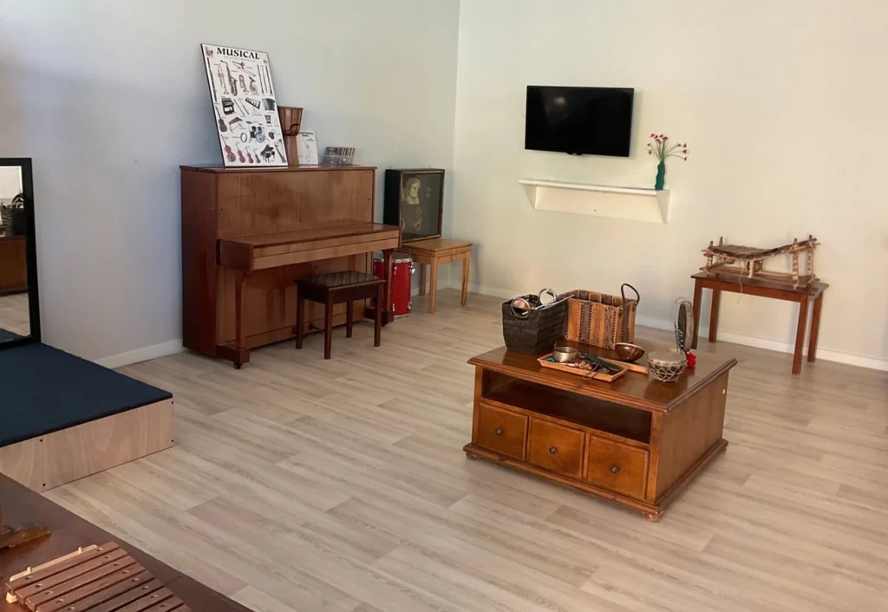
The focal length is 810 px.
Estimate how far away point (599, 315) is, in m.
3.65
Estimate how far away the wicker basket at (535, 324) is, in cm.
352.3
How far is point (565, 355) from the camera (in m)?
3.38
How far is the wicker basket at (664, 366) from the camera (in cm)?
319.1
